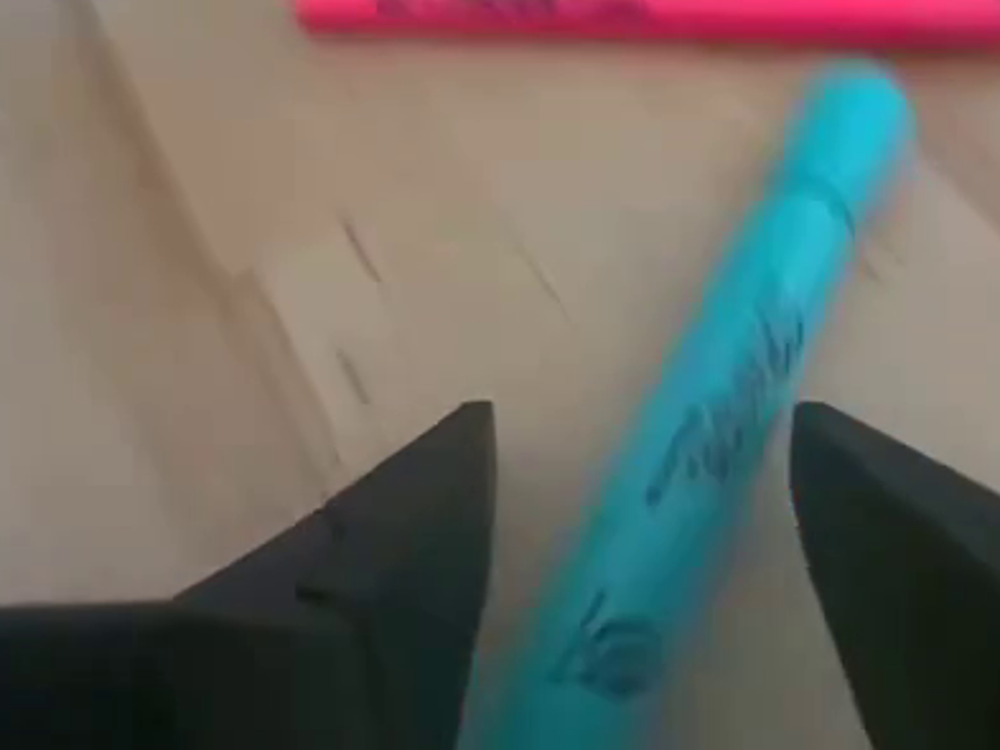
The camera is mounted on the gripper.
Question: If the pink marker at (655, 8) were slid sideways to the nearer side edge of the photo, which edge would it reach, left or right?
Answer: Right.

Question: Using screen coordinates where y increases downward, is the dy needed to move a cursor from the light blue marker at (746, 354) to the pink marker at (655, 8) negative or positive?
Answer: Negative.

